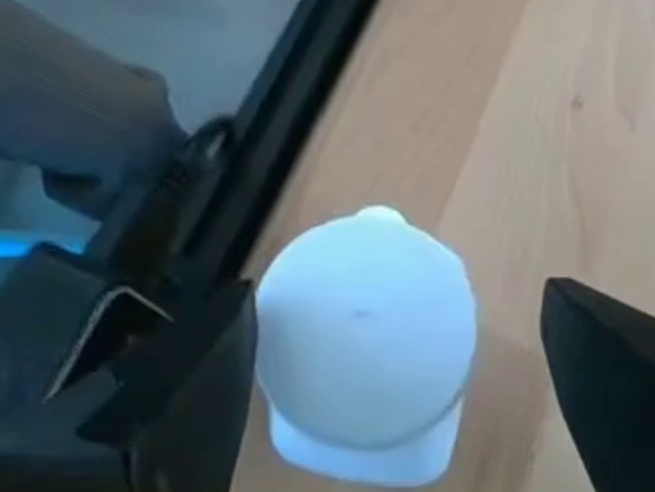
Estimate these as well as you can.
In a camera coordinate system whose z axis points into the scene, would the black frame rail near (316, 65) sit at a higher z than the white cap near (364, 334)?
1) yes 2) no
1
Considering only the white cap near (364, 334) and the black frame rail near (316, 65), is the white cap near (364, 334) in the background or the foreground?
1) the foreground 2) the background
1
